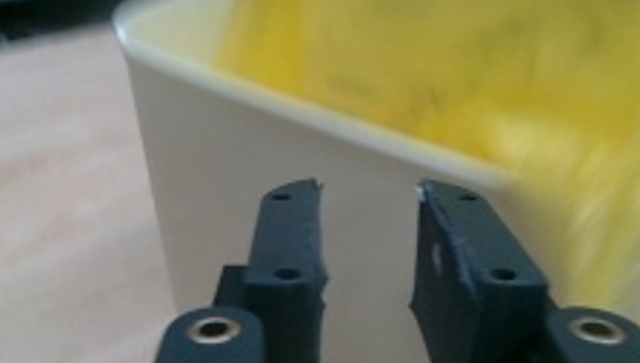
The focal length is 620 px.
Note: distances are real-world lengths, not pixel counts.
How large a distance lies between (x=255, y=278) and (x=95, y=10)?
2.31 metres

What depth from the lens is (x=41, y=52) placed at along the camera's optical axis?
0.49 metres

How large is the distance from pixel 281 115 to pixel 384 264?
0.137 ft

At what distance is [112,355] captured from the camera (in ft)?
0.83

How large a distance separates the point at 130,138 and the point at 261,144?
0.27 metres

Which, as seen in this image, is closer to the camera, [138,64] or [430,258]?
[430,258]

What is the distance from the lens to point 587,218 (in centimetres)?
10.9

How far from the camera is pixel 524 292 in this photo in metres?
0.07

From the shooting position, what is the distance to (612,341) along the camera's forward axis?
0.07 meters

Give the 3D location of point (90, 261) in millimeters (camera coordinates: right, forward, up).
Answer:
(-112, 299, -39)

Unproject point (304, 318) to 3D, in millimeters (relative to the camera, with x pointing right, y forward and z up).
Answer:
(-2, 75, -17)

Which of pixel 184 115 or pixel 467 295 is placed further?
pixel 184 115

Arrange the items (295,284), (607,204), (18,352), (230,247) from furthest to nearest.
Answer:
(18,352) > (230,247) > (607,204) > (295,284)

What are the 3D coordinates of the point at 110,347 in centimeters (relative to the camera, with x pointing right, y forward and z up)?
(-8.9, 25.7, -7.0)

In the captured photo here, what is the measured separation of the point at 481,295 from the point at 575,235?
4.4 cm

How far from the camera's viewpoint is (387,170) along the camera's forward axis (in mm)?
124

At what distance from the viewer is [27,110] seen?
41.5cm

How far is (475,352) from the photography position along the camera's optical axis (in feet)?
0.25

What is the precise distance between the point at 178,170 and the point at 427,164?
0.284ft

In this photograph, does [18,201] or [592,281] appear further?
[18,201]

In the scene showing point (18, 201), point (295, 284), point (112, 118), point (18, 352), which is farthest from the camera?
point (112, 118)

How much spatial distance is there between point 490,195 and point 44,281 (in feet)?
0.79

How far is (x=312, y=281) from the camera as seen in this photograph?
7.6 centimetres
